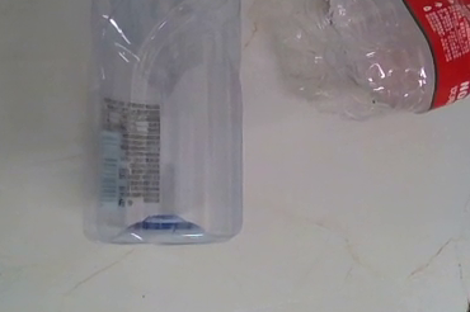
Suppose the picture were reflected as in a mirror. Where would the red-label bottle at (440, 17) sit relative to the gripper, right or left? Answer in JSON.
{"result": "left"}
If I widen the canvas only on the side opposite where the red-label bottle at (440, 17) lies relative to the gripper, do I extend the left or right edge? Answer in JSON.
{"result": "left"}
